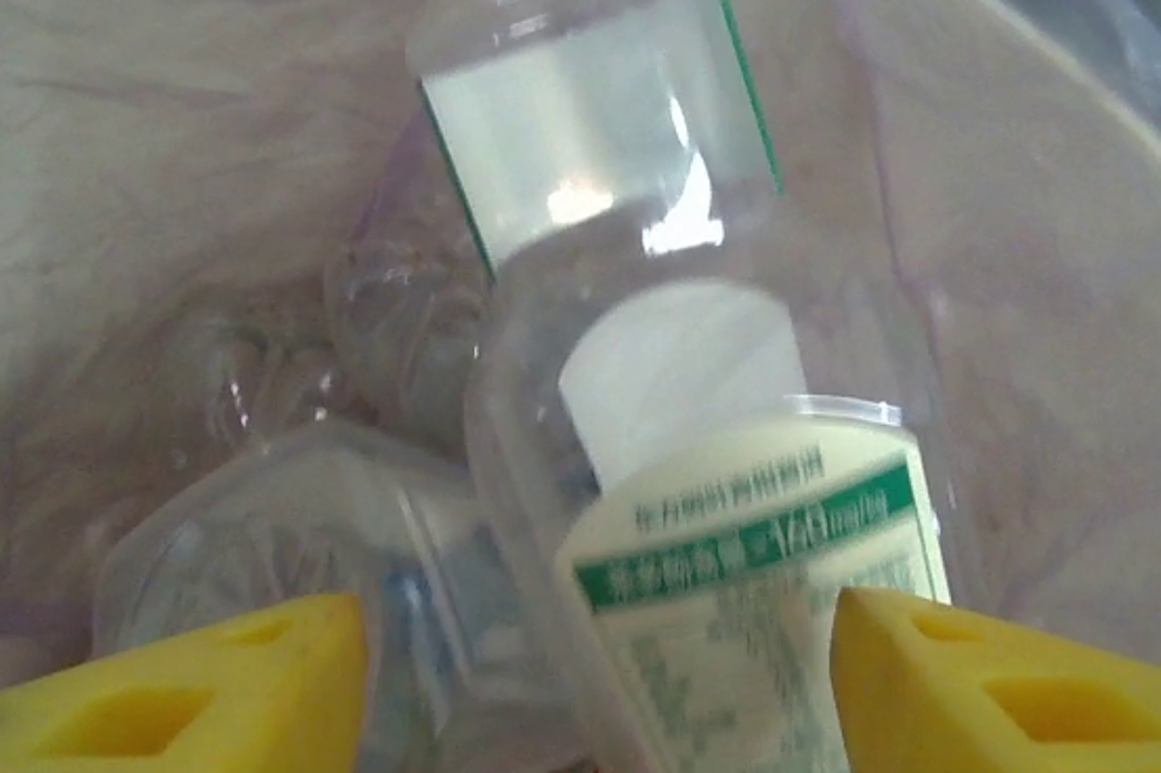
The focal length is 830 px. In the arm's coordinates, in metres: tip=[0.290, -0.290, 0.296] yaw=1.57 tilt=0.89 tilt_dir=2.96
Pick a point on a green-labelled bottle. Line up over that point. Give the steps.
Green-labelled bottle: at (742, 601)
Going straight down, the gripper lands at: (589, 638)
Gap right in the picture ~ 0.017 m
Gap up in the picture ~ 0.003 m
Picture right, in the arm's axes = (cos(yaw), sin(yaw)) = (cos(1.57), sin(1.57)) = (0.001, 1.000)
Picture up, in the arm's axes = (-sin(yaw), cos(yaw)) = (-1.000, 0.001)
Move = gap right * picture right + gap up * picture up = 0.017 * (0.001, 1.000) + 0.003 * (-1.000, 0.001) = (-0.003, 0.017) m
Goal = tip + move = (0.290, -0.290) + (-0.003, 0.017) = (0.287, -0.273) m
Distance to move = sqrt((-0.003)**2 + 0.017**2) = 0.017 m
Lined up before moving (within 0.02 m)? 0.017 < 0.02, so yes
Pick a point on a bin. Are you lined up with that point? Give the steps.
Bin: at (1078, 349)
Going straight down, the gripper lands at: (589, 638)
Gap right in the picture ~ 0.082 m
Gap up in the picture ~ 0.044 m
Picture right, in the arm's axes = (cos(yaw), sin(yaw)) = (cos(1.57), sin(1.57)) = (0.001, 1.000)
Picture up, in the arm's axes = (-sin(yaw), cos(yaw)) = (-1.000, 0.001)
Move = gap right * picture right + gap up * picture up = 0.082 * (0.001, 1.000) + 0.044 * (-1.000, 0.001) = (-0.044, 0.082) m
Goal = tip + move = (0.290, -0.290) + (-0.044, 0.082) = (0.246, -0.208) m
Distance to move = sqrt((-0.044)**2 + 0.082**2) = 0.093 m
Lined up (within 0.02 m)? 0.093 >= 0.02, so no
